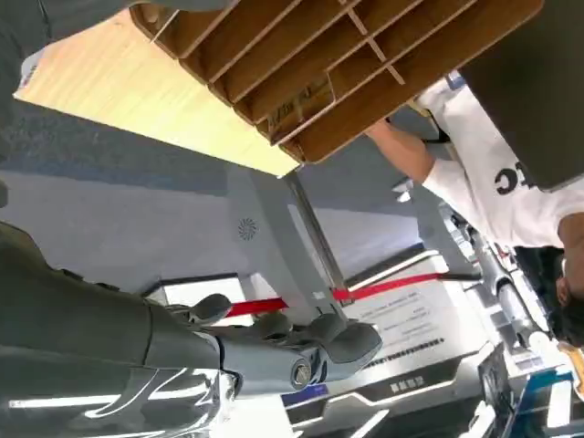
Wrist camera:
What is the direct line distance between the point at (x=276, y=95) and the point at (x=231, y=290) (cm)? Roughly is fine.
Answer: 411 cm
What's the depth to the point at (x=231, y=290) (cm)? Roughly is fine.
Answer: 426 cm
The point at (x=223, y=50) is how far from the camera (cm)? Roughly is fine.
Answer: 26 cm
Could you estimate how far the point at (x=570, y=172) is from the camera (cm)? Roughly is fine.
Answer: 25 cm
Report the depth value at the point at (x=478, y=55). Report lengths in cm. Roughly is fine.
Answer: 30 cm
